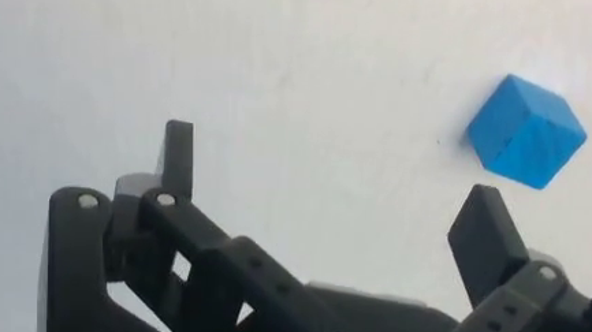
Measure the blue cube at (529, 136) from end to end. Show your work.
Real size ≈ 6.9 cm
Endpoints: (485, 102), (564, 164)
Size in pixels = √((564 - 485)² + (164 - 102)²) = 100 px
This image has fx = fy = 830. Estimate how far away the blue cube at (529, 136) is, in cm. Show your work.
Depth = focal length · real size / size in pixels = 830 · 6.9 / 100 = 57.3 cm
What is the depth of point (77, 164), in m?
0.615
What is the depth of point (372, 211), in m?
0.654
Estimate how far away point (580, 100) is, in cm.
59.3
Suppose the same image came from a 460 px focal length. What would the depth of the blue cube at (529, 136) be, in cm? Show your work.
Depth = focal length · real size / size in pixels = 460 · 6.9 / 100 = 31.7 cm
